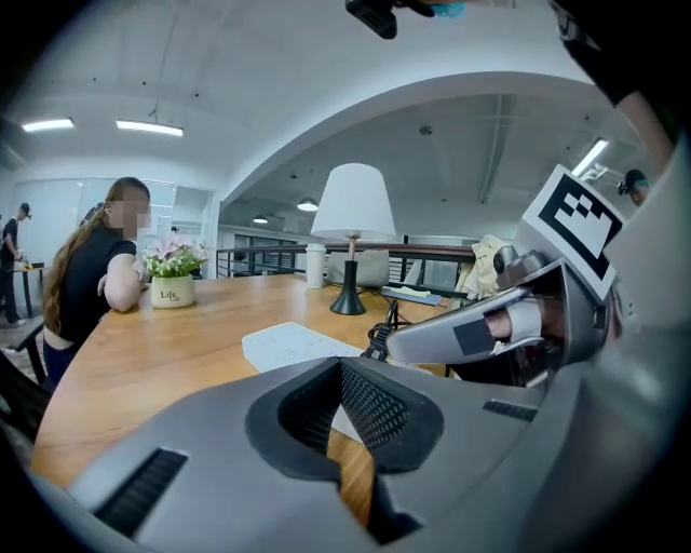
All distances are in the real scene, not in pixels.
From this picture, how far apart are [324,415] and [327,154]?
3.843 m

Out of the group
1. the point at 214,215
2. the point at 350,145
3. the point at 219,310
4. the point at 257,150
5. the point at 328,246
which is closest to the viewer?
the point at 219,310

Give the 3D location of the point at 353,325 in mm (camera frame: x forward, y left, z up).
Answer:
(329, -23, -102)

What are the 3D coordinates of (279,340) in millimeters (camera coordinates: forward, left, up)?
(192, 80, -82)

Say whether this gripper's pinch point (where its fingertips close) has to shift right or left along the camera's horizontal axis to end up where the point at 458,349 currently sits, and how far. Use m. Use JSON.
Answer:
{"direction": "right", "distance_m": 0.062}

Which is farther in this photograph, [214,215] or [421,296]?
[214,215]

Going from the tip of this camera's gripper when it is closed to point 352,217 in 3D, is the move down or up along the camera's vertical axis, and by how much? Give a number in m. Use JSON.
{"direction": "up", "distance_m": 0.170}

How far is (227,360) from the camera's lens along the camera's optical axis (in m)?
0.173

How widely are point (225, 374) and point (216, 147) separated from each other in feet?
14.522

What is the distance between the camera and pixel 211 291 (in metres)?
0.490

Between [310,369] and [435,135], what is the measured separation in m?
3.358

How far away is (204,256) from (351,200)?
434 millimetres

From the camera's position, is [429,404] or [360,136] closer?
[429,404]

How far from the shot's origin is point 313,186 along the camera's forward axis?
4.314 m

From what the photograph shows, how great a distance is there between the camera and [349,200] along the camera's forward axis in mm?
318

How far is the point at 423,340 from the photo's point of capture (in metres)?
0.099

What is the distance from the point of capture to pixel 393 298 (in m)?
0.595

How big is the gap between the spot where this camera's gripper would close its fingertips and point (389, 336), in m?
0.032

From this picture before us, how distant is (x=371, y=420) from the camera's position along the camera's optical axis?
0.067 metres

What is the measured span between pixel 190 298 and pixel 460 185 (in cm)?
496.6

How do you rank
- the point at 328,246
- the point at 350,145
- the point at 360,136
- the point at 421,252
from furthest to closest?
the point at 350,145 → the point at 360,136 → the point at 328,246 → the point at 421,252

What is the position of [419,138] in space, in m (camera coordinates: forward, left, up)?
(2.097, -1.294, 2.322)

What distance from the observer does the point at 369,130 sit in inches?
82.87

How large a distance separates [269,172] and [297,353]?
267.0 centimetres

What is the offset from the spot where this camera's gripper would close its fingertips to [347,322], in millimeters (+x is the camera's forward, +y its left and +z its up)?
(234, -2, -46)

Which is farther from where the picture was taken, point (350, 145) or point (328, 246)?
point (350, 145)

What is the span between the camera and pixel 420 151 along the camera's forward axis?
241.7 cm
